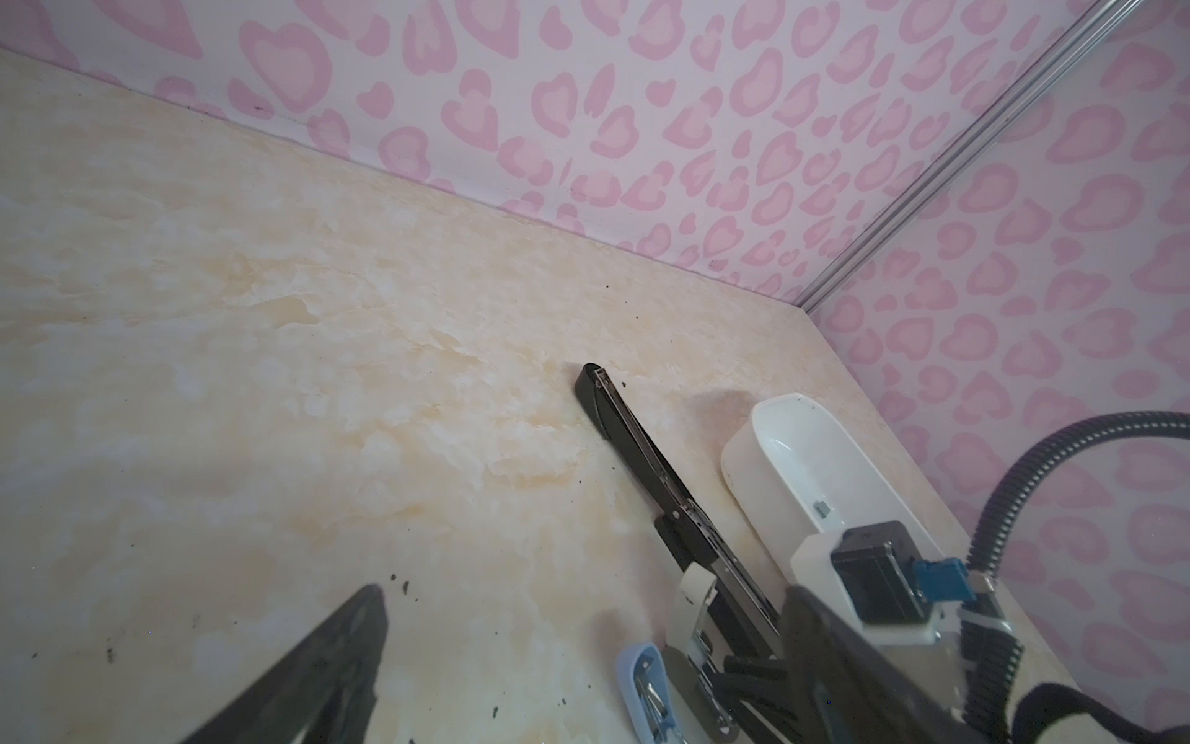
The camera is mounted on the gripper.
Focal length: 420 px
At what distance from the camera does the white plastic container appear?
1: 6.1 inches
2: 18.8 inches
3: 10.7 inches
2
